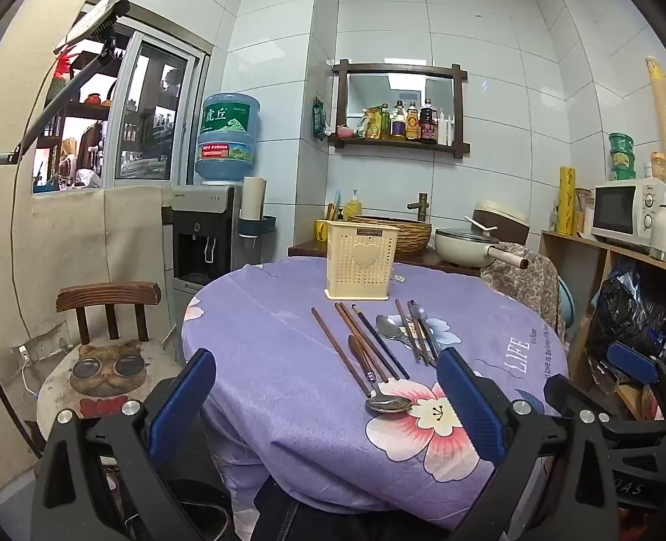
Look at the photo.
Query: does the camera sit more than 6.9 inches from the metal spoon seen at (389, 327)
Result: Yes
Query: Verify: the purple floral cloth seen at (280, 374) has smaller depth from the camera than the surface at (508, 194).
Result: Yes
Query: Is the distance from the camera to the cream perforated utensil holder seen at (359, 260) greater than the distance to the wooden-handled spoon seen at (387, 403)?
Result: Yes
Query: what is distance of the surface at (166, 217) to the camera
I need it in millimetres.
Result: 1026 millimetres
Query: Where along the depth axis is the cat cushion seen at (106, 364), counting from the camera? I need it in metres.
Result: 0.367 metres
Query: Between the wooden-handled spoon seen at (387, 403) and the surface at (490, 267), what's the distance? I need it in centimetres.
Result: 92.5 centimetres
